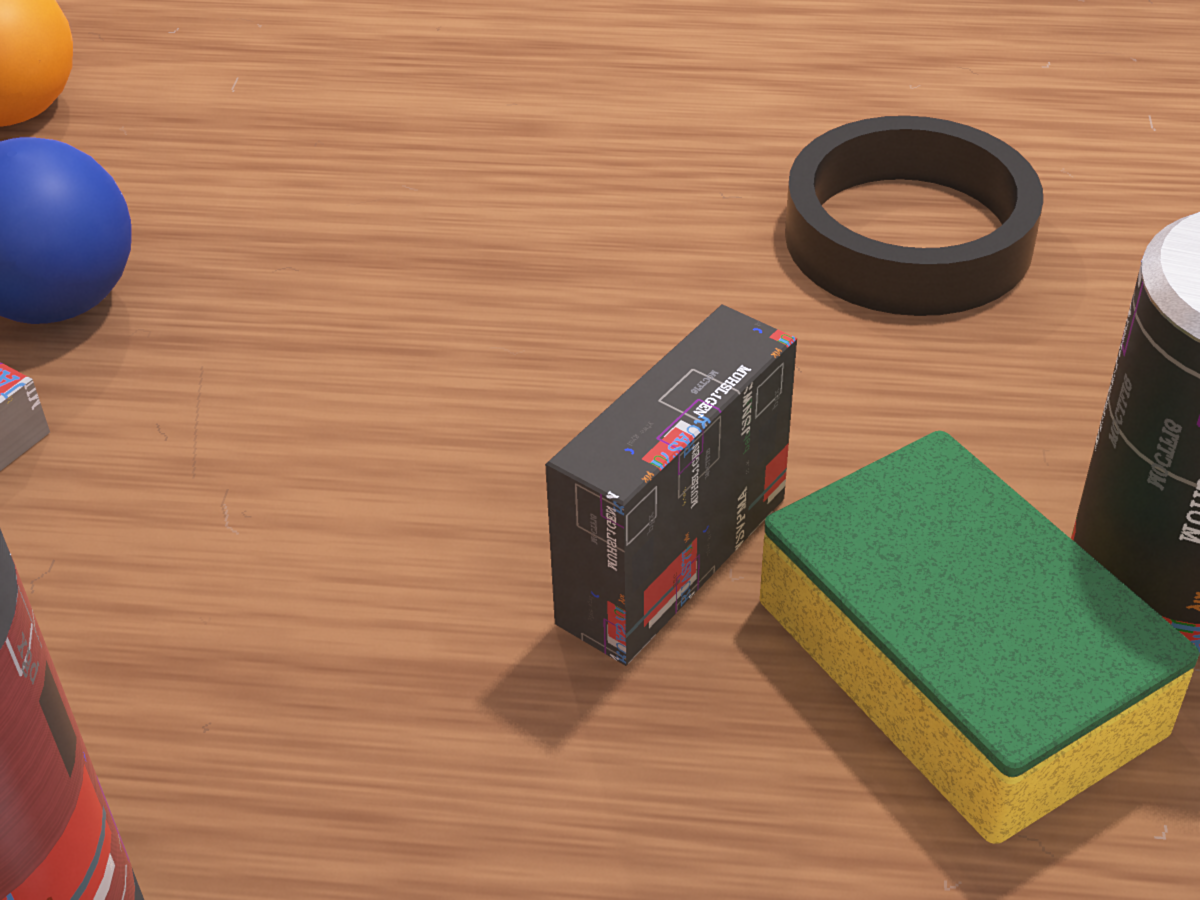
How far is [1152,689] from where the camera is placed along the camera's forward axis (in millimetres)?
457

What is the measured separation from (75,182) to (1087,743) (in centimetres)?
38.3

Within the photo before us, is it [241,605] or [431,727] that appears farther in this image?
[241,605]

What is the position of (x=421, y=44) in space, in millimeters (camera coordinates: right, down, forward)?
(-80, -182, 766)

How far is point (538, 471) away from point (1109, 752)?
8.07 inches

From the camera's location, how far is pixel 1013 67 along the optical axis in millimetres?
743

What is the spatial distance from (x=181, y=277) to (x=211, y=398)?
0.072 m

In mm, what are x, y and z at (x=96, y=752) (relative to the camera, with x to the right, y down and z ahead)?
(-145, 87, 492)

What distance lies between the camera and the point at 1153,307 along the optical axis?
445mm

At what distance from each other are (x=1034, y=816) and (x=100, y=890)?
0.244 metres

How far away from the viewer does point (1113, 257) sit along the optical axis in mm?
647

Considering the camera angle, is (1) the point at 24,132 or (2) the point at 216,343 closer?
(2) the point at 216,343

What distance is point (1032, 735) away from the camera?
1.455 ft

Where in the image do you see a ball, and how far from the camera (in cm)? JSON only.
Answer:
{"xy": [57, 231], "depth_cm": 58.8}

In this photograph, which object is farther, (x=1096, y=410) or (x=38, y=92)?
(x=38, y=92)

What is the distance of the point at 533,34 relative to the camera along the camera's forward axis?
77.1 cm

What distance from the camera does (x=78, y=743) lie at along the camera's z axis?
373 millimetres

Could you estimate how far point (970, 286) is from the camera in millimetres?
618
